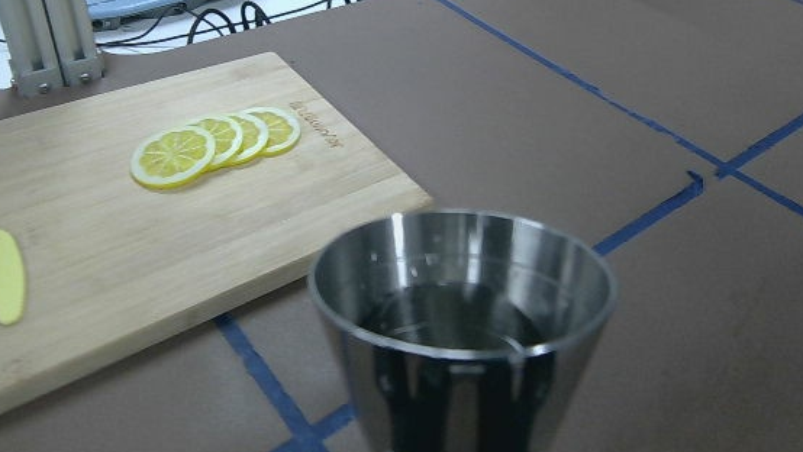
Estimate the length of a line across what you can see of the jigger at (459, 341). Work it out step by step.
True size ≈ 4.2 cm
Edges: (331, 341), (596, 341)
Size in the image = 596 − 331 = 265 px
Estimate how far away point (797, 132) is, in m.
0.592
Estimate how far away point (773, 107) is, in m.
0.624
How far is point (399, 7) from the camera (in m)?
0.740
